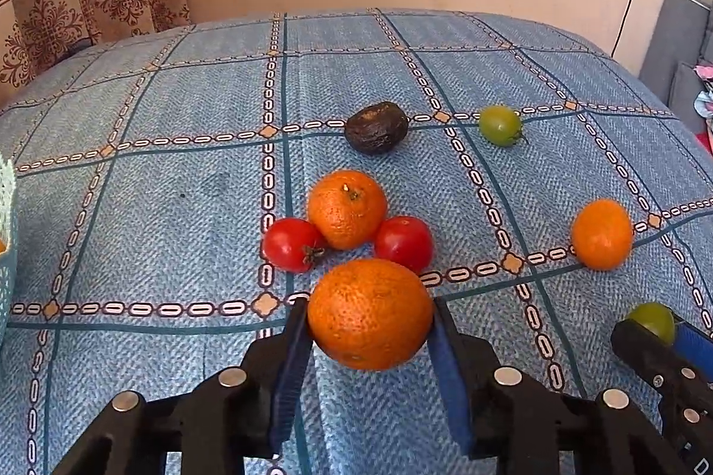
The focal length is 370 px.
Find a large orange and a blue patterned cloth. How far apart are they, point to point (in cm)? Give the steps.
Large orange: at (369, 309), depth ≈ 9.8 cm
Blue patterned cloth: at (157, 153), depth ≈ 21.8 cm
Difference across the image ≈ 15.9 cm
Depth difference = 21.8 - 9.8 = 12.0 cm
Total distance = sqrt(difference across the image^2 + depth difference^2) = sqrt(15.9^2 + 12.0^2) = 19.9 cm
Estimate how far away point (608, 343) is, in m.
0.15
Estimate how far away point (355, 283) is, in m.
0.10
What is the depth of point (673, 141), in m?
0.27
